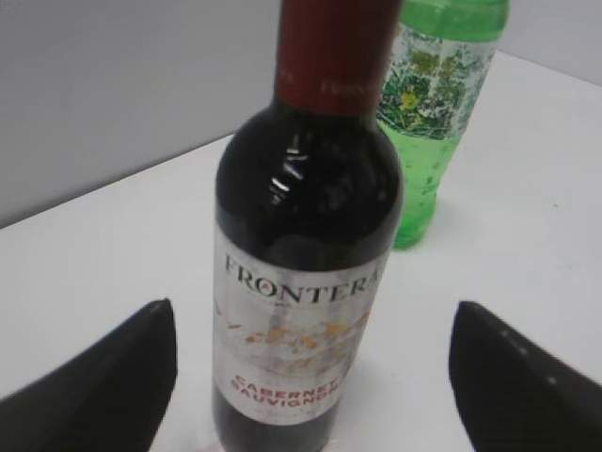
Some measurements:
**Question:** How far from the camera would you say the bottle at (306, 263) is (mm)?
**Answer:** 124 mm

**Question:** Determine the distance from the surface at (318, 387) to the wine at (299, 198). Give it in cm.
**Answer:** 7.9 cm

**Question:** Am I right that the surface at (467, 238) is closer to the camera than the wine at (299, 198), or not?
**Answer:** no

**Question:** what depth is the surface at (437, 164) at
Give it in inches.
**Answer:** 11.3 in

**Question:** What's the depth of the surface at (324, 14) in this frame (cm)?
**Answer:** 10.2 cm

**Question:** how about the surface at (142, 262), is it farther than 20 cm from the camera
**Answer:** yes

